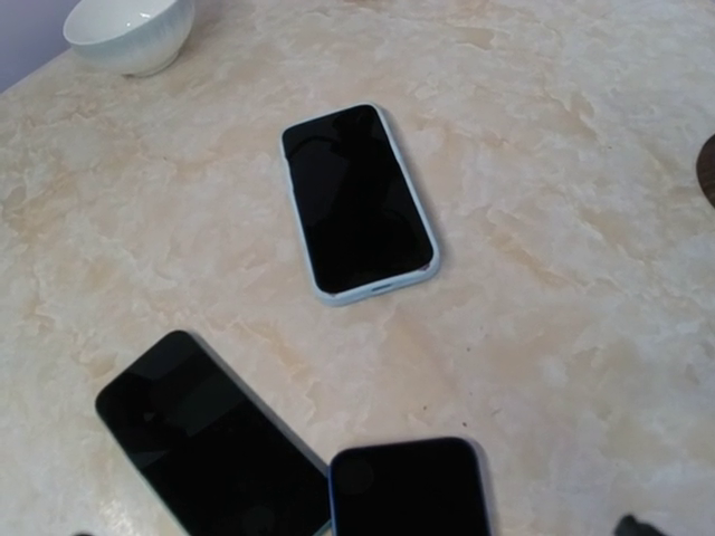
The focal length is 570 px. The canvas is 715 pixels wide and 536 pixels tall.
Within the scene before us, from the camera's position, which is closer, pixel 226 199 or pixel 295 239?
pixel 295 239

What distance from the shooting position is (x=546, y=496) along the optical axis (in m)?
0.249

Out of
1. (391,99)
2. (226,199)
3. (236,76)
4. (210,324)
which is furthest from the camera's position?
(236,76)

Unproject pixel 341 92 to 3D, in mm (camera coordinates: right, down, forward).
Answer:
(-8, -135, 427)

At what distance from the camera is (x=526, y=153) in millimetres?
363

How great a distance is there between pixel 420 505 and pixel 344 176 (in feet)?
0.674

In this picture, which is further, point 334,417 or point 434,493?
point 334,417

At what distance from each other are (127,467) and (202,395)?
0.193 ft

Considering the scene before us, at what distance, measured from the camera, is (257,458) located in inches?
10.84

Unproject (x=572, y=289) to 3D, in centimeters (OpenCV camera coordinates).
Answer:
(12.3, 1.2, 30.5)

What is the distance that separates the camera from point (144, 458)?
0.929ft

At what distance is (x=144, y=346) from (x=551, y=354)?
23.4 cm

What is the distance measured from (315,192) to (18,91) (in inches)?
15.43

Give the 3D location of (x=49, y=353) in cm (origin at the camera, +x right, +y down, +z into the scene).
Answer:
(-19.6, 5.5, 34.2)

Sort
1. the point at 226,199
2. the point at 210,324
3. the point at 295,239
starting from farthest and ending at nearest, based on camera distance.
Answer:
the point at 226,199 → the point at 295,239 → the point at 210,324

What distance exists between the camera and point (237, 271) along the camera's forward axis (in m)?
0.350

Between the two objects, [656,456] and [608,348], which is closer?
[656,456]

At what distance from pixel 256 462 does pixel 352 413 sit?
5.5cm

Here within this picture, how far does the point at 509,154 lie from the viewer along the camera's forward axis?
365mm

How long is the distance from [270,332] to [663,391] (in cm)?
21.4

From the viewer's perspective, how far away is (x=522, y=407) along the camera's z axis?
275 mm

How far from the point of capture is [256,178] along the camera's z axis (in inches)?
15.42

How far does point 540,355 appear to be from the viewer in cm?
28.8
